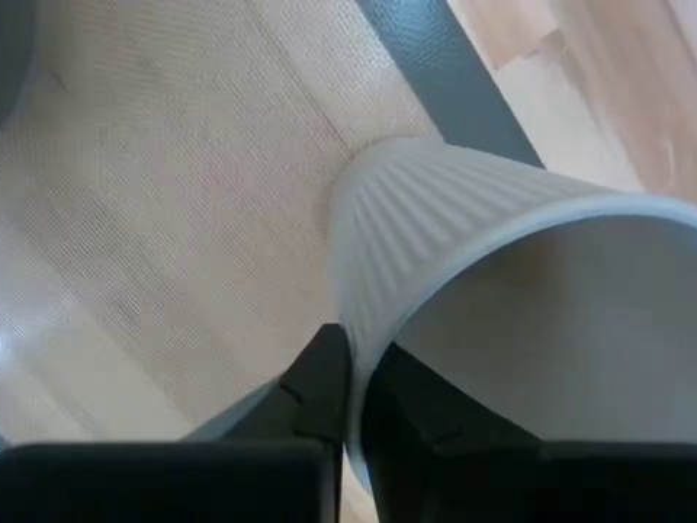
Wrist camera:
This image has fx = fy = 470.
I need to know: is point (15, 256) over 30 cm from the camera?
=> No.
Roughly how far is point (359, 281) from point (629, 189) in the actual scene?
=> ~14.6 cm.
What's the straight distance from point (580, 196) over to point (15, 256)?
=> ~20.8 cm.
